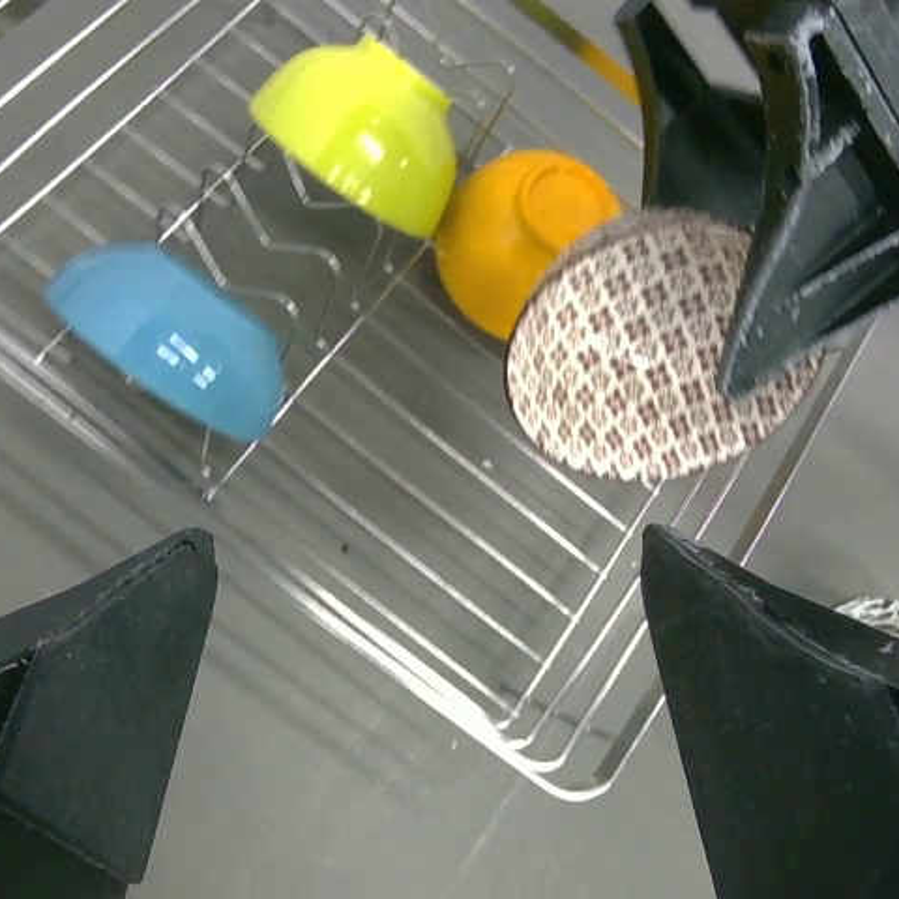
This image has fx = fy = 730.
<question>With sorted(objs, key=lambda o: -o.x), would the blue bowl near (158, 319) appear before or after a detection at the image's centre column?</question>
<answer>after</answer>
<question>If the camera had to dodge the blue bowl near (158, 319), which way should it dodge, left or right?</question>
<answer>right</answer>
